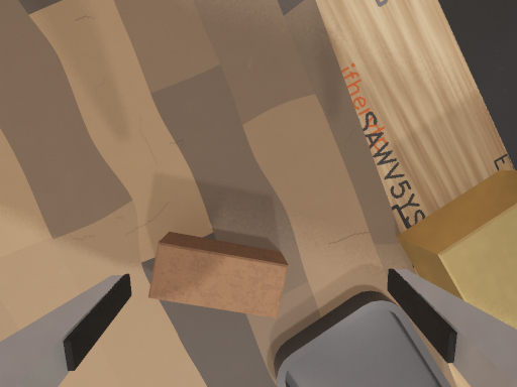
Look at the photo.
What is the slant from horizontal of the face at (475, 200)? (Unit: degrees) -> 90
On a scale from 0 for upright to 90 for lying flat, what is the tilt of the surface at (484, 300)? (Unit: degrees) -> 90
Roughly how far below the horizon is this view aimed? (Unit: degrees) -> 84
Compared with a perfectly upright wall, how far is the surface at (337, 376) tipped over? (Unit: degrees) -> 90
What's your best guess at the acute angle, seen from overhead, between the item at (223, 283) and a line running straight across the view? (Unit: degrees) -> 11
